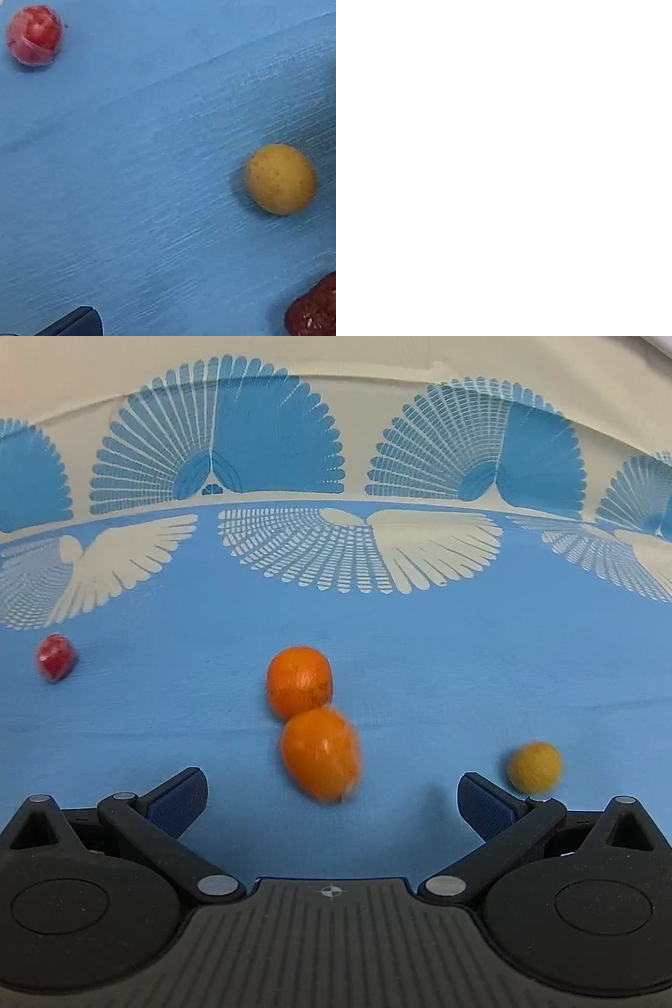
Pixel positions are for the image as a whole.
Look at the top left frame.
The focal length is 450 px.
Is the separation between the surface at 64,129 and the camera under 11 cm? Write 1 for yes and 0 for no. 0
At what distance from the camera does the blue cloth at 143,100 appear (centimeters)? I'd say 20.3 cm.
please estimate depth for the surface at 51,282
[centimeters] 17.2 cm from the camera.
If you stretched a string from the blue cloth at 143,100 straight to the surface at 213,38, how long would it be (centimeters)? About 4.7 cm apart.
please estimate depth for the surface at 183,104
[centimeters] It's about 19.7 cm away.
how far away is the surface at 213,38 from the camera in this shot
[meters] Looks like 0.212 m.
